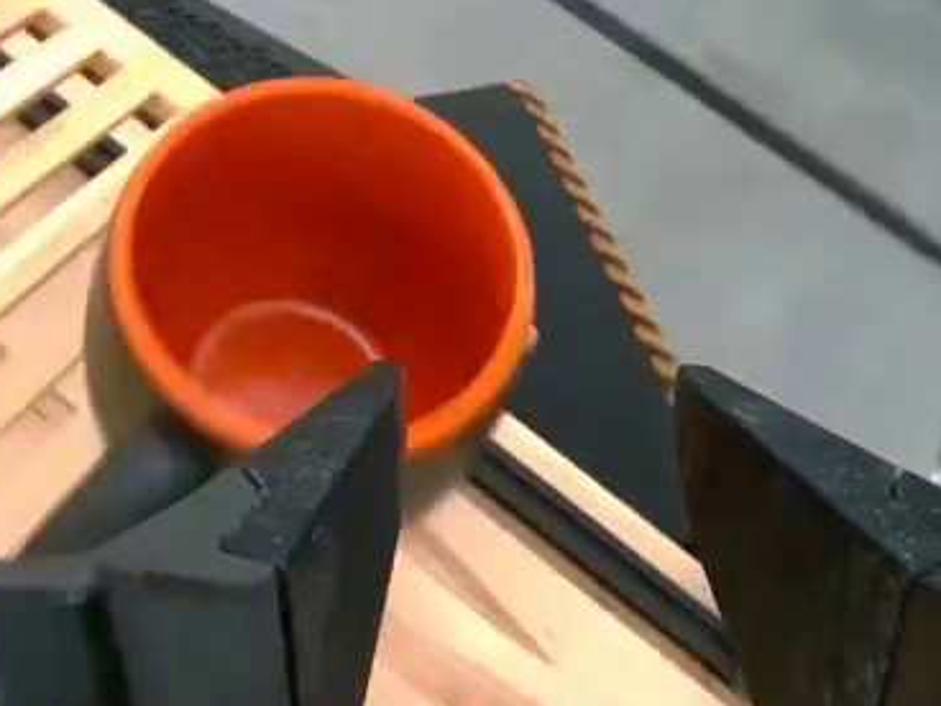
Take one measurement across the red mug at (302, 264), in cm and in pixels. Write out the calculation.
Actual size: about 8.1 cm
Endpoints: (108, 253), (532, 278)
Apparent size = sqrt((532 - 108)^2 + (278 - 253)^2) = 425 px
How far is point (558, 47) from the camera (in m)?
1.542
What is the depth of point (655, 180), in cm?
145.2
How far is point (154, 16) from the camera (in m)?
0.825
